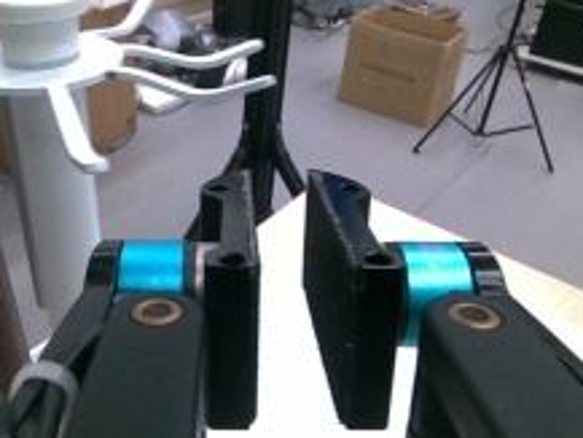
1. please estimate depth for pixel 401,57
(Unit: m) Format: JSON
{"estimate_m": 2.36}
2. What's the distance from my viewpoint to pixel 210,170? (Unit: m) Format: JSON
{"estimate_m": 2.05}
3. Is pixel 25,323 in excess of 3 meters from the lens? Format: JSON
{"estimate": false}
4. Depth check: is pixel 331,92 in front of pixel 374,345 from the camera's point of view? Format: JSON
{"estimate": false}
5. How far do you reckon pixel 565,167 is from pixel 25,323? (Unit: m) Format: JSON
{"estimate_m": 1.97}
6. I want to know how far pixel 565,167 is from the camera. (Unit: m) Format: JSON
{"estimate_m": 2.31}
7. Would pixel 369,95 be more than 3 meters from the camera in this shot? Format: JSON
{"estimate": false}
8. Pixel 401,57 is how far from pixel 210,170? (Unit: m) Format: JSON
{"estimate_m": 0.92}
